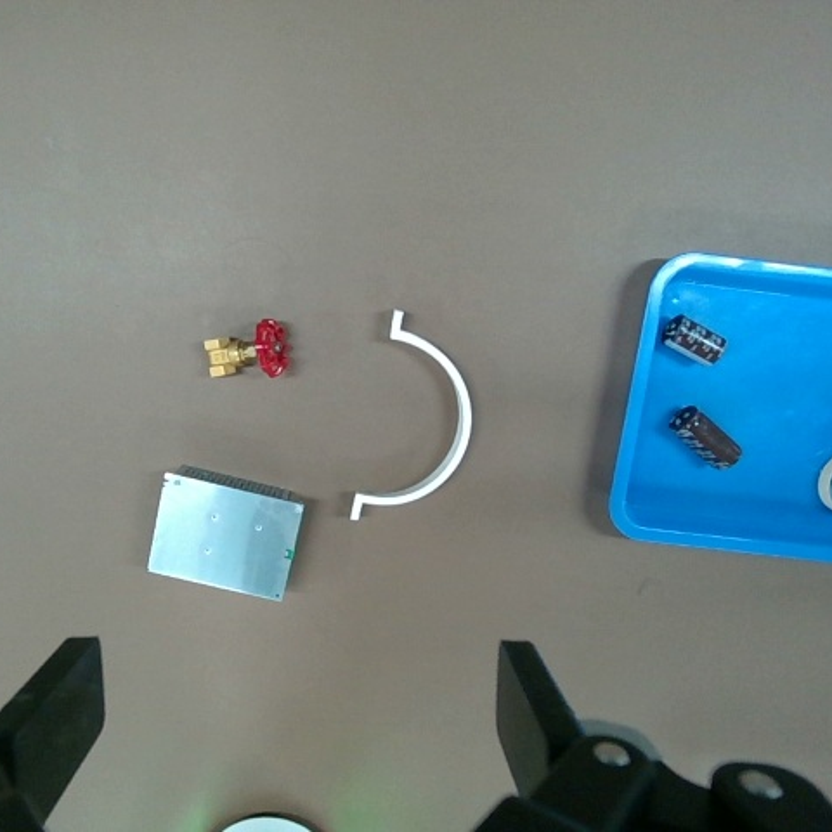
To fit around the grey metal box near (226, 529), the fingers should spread thirteen centimetres.
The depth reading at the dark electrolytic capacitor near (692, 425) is sixty-one centimetres.
